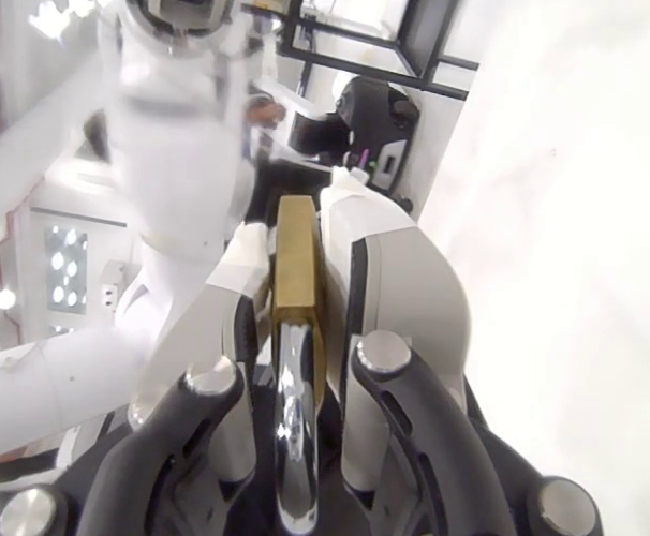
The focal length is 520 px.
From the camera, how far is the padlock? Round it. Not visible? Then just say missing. 0.10 m
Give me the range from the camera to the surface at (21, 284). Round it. 4.95 m
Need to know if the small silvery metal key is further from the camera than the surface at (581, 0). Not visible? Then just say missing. missing
